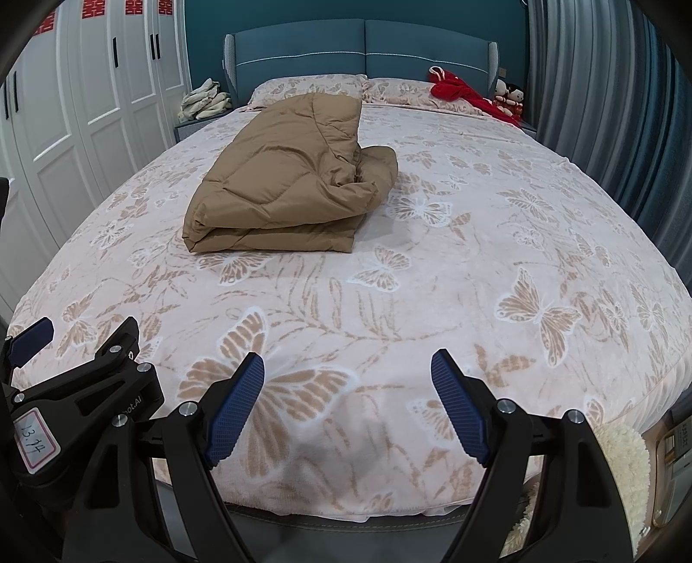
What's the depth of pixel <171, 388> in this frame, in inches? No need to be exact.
8 in

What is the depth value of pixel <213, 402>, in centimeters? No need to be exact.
8 cm

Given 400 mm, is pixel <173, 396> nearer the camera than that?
yep

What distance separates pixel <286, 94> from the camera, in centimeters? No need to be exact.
117 cm

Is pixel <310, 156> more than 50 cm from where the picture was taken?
nope

